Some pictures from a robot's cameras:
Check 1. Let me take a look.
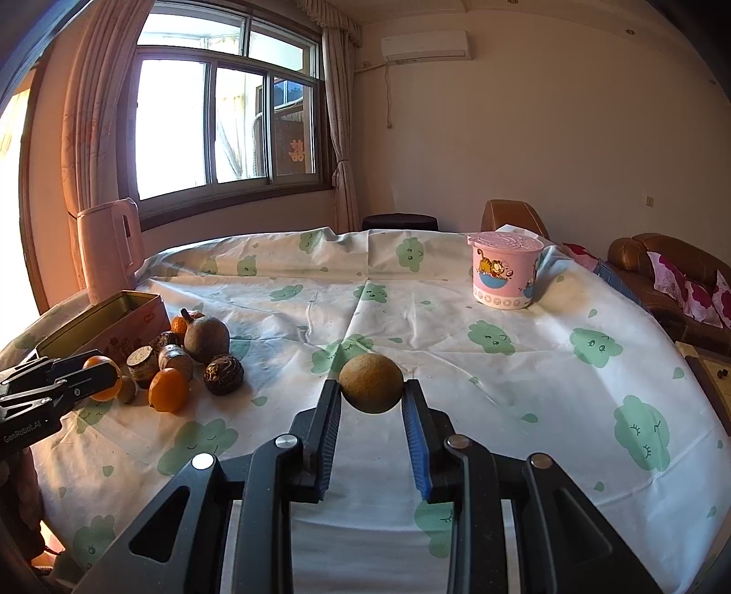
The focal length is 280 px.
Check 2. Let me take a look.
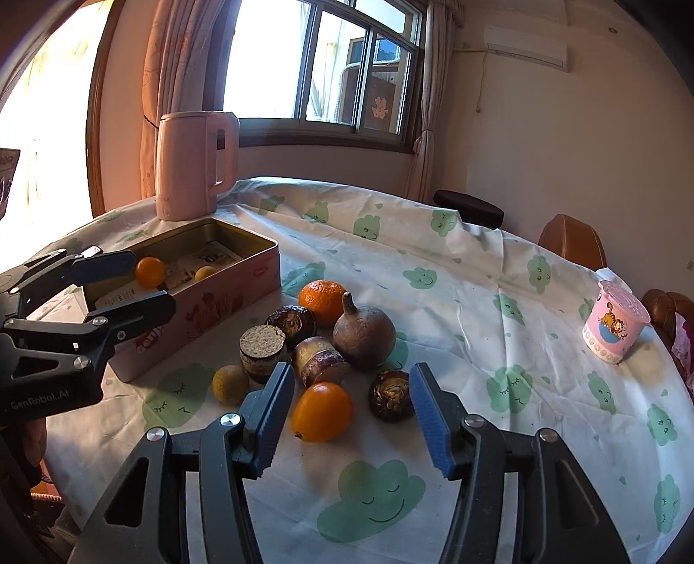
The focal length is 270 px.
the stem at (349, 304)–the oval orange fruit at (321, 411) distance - 79 millimetres
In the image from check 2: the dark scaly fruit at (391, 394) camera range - 161 millimetres
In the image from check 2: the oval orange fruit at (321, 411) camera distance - 138 millimetres
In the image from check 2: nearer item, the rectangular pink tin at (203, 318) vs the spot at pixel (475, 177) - the rectangular pink tin at (203, 318)
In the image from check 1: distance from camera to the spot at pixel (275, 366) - 239 millimetres
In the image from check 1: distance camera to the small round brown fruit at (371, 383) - 109 millimetres
